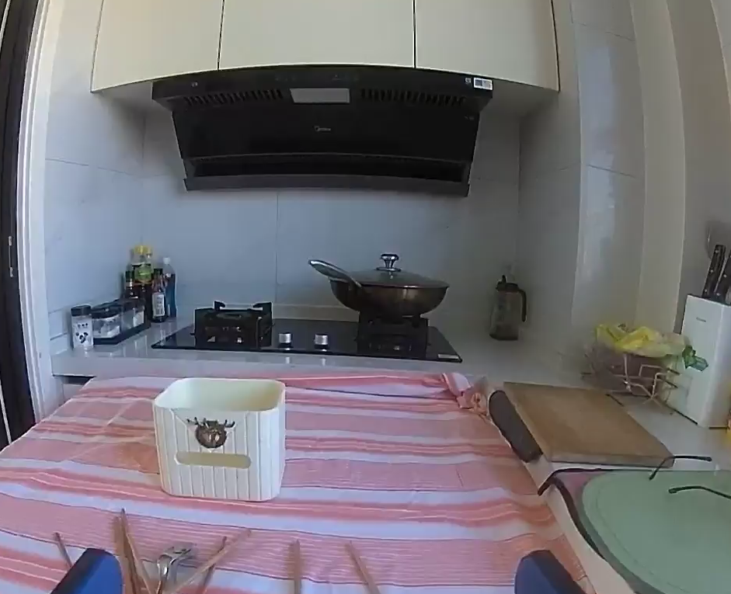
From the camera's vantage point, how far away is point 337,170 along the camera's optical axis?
1.455 meters

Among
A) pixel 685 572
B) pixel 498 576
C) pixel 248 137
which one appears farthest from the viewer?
pixel 248 137

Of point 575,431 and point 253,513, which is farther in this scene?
point 575,431

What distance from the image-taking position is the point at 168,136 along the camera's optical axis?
5.029 ft

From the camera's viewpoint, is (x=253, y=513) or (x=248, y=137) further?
(x=248, y=137)

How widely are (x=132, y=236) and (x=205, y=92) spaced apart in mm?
598

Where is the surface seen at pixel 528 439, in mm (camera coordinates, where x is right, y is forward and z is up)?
(250, 668, -204)

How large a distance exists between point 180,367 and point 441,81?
0.960m

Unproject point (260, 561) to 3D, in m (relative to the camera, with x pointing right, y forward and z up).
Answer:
(-0.108, 0.436, -0.275)

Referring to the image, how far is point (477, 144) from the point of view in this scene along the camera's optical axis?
5.041 feet

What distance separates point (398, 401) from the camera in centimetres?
97.0

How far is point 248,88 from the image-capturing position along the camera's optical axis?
1165mm

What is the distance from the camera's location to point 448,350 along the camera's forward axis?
1.203 meters

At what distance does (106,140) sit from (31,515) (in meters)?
1.175

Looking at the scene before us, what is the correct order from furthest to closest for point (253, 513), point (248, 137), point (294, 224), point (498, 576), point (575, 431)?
point (294, 224) → point (248, 137) → point (575, 431) → point (253, 513) → point (498, 576)

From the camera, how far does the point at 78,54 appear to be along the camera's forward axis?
103.9cm

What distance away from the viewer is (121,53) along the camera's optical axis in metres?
1.122

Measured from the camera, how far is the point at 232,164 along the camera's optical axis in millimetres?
1440

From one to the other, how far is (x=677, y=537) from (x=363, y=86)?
1.166 meters

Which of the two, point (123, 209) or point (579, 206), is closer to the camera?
point (579, 206)

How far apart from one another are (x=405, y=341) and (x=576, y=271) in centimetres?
47.2

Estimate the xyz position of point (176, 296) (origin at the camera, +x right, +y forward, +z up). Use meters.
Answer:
(-0.655, 1.590, 0.021)

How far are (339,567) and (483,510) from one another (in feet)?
0.713
